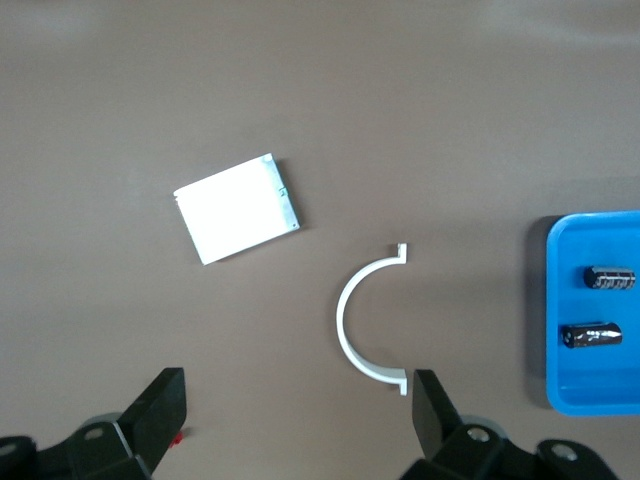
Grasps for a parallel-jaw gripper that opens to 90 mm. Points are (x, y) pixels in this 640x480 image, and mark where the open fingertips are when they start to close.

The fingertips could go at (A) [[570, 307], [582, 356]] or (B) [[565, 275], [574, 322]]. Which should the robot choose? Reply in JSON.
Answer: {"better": "A", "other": "finger_hits_object"}

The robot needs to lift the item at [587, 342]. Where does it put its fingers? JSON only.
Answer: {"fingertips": [[582, 314], [586, 347]]}

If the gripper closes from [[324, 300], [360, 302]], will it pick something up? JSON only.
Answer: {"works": true}

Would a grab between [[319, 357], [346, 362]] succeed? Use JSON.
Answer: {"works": false, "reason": "misses"}

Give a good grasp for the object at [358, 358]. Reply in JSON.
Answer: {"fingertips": [[329, 319], [349, 318]]}

